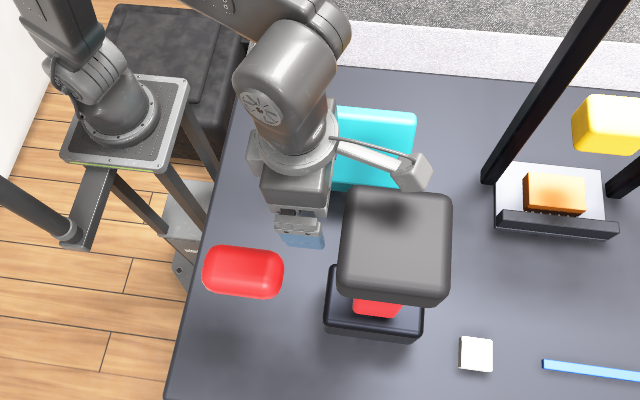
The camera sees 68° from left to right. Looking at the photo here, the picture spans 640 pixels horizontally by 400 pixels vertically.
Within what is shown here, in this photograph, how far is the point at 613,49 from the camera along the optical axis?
971 millimetres

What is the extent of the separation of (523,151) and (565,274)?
226 mm

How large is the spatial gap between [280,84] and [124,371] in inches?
60.16

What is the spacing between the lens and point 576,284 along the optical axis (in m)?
0.75

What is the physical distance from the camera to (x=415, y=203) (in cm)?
42.6

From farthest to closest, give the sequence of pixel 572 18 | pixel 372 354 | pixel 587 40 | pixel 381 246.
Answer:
pixel 572 18 > pixel 372 354 > pixel 587 40 > pixel 381 246

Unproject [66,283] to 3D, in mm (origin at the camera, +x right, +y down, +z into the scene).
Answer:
(-895, 295, 1664)

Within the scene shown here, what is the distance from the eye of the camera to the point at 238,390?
70.6 cm

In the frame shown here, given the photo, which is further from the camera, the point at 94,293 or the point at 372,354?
the point at 94,293

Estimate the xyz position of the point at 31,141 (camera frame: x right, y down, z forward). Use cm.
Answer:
(-116.1, -23.5, 189.6)

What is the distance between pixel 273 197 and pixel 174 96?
54.2 cm

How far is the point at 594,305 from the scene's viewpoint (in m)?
0.74

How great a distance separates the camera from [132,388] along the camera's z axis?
1.52 meters

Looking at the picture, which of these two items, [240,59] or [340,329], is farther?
[240,59]

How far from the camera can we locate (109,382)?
5.024ft

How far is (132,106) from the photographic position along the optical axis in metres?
0.78

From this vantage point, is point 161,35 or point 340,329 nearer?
point 340,329

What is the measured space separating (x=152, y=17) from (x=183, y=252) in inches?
35.22

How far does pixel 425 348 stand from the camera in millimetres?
720

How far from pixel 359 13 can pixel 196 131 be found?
1.564 ft

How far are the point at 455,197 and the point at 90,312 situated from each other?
1.36 m

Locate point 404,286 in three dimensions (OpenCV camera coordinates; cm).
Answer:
(7.2, 7.3, 39.9)

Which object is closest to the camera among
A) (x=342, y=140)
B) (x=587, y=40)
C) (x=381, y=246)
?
(x=342, y=140)
